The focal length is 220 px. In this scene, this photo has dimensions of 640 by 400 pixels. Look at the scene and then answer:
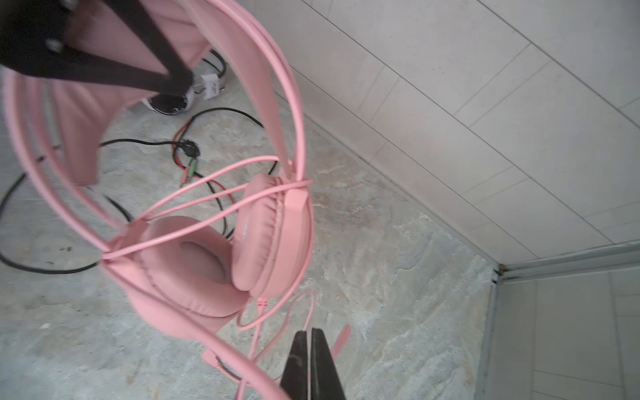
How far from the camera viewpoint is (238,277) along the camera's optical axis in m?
0.193

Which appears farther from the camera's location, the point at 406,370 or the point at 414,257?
the point at 414,257

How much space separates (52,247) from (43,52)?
0.383 metres

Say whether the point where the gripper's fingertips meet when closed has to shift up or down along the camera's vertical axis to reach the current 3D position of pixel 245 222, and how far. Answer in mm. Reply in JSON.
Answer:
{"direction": "up", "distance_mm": 44}

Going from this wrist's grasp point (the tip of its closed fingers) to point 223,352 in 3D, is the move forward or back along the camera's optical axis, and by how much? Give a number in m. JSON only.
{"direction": "back", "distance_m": 0.027}

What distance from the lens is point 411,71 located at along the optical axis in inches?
16.46

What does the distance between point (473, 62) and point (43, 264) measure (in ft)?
2.395

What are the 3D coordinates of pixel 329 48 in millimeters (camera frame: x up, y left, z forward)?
(323, -43, 465)

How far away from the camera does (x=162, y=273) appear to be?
167 mm

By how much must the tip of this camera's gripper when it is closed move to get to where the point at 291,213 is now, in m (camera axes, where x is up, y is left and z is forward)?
(0.052, 0.012, 0.079)

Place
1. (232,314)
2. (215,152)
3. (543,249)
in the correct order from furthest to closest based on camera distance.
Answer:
(543,249) → (215,152) → (232,314)

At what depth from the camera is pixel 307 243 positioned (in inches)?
7.41

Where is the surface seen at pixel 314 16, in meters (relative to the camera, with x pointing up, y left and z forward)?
(0.362, -0.012, 0.438)

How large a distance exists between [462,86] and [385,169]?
24.0 cm

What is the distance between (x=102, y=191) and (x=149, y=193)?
7.1 centimetres

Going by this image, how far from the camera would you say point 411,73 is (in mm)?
420

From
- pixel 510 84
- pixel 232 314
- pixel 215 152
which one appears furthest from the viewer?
pixel 215 152

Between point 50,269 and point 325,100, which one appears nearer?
point 50,269

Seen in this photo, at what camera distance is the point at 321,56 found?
0.485 metres

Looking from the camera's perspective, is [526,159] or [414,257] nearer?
[526,159]

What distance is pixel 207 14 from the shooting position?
124mm

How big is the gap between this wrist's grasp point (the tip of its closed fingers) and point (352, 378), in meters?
0.387

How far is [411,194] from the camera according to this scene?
23.86 inches

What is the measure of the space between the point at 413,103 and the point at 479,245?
417mm

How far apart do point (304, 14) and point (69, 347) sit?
0.648 metres

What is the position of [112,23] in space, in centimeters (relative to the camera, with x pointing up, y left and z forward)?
(9.3, 10.1, 11.7)

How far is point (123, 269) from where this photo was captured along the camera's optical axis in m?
0.164
